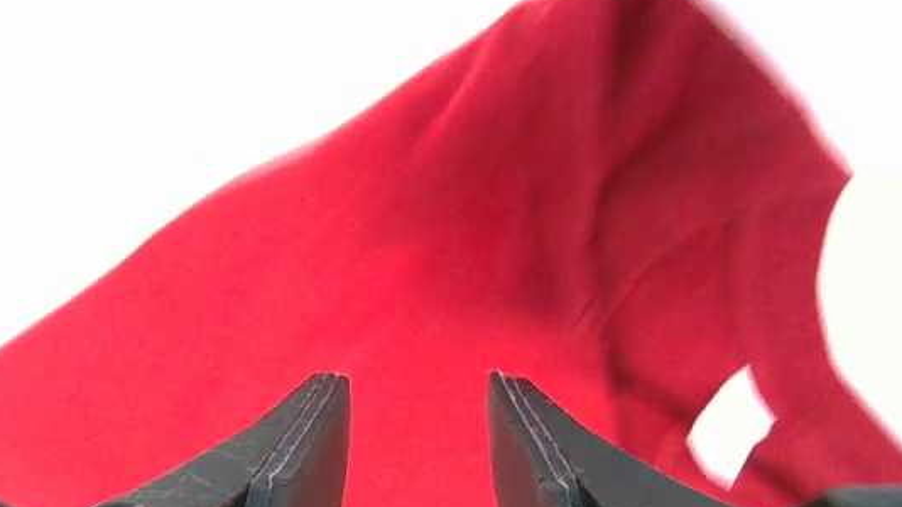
<question>Checking alignment with the red cloth located at (524, 232): does the arm go left or right?</question>
<answer>Right.</answer>
